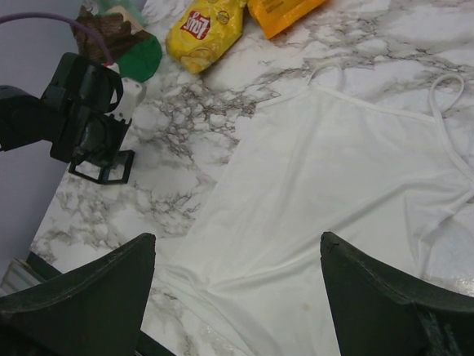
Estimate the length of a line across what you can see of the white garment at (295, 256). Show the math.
True size ≈ 36.7 cm
Opposite edges: (237, 344), (394, 110)
Size in the image = √((394 − 237)² + (344 − 110)²) = 282 px
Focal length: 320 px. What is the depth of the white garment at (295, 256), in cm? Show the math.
Depth = focal length × true size ÷ size in the image = 320 × 36.7 ÷ 282 = 41.6 cm
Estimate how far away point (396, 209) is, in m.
0.376
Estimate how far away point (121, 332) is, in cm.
10.8
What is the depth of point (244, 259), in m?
0.449
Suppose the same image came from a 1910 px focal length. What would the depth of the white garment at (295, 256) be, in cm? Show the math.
Depth = focal length × true size ÷ size in the image = 1910 × 36.7 ÷ 282 = 248.6 cm
